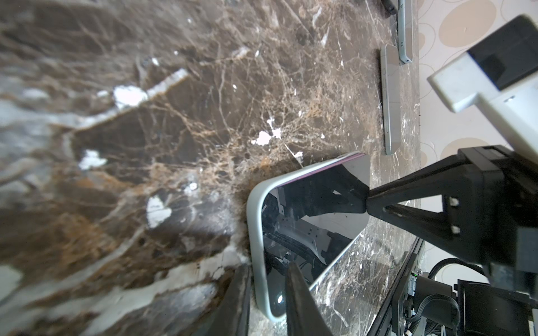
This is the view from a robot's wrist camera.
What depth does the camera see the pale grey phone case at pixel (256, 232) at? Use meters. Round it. Approx. 0.09 m.
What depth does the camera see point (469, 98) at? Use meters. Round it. Approx. 0.12 m.
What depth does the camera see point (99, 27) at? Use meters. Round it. Approx. 0.06 m.
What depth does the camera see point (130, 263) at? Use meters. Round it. Approx. 0.06 m.
